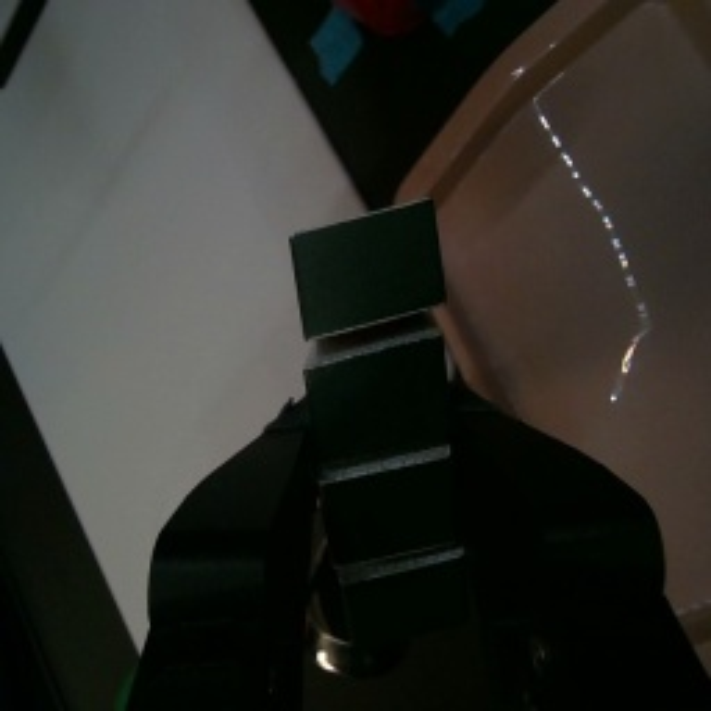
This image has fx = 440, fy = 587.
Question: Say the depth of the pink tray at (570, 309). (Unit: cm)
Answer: 20.4 centimetres

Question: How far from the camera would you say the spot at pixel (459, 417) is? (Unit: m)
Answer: 0.113 metres

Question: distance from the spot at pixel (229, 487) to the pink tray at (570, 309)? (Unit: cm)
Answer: 17.6 centimetres

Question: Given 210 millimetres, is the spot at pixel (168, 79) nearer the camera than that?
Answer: no

